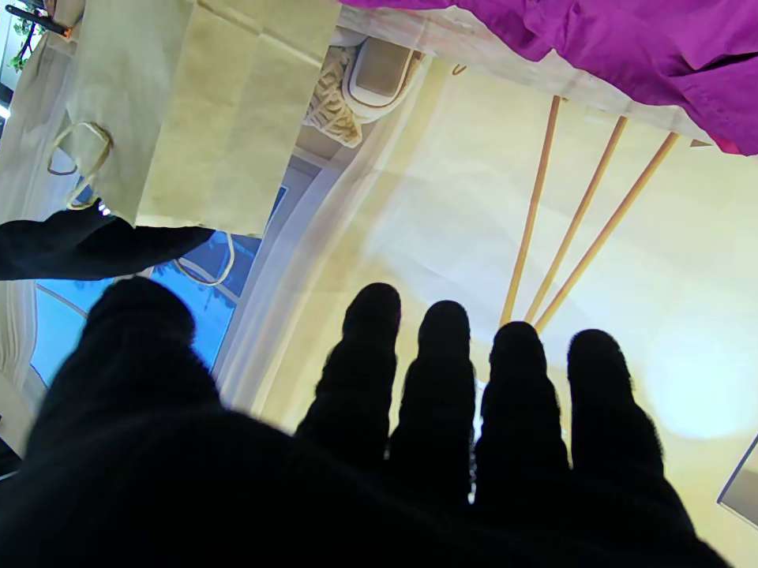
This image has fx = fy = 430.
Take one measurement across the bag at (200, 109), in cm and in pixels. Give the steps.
Physical size ≈ 20.8 cm
Edge pixels: (70, 97), (302, 119)
Apparent size = sqrt((302 - 70)^2 + (119 - 97)^2) = 233 px
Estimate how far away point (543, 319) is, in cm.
62.8
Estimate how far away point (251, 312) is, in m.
0.73
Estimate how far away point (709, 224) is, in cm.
52.9
